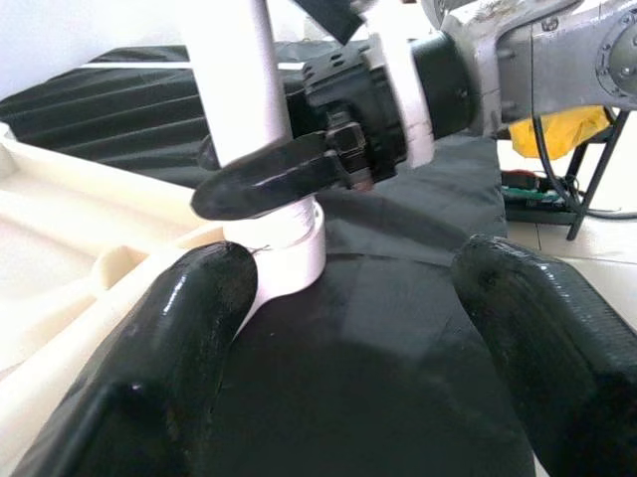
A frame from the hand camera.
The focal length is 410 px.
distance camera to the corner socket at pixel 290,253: 24.2 centimetres
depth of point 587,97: 16.5 centimetres
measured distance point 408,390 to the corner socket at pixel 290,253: 10.0 centimetres
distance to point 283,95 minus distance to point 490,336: 9.6 centimetres
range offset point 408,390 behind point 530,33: 4.5 centimetres
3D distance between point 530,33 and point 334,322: 17.1 centimetres
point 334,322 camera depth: 24.0 centimetres
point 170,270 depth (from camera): 8.0 centimetres
